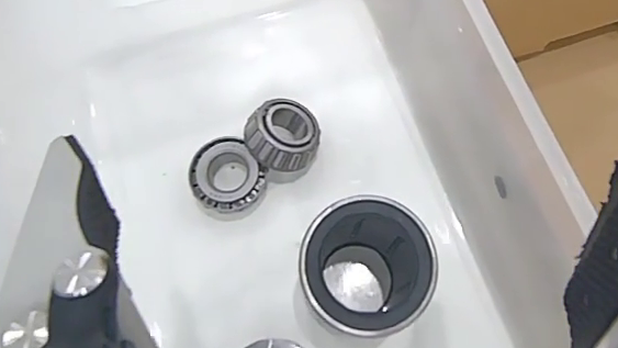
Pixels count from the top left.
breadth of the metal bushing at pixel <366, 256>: 51 millimetres
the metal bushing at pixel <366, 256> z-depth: 228 millimetres
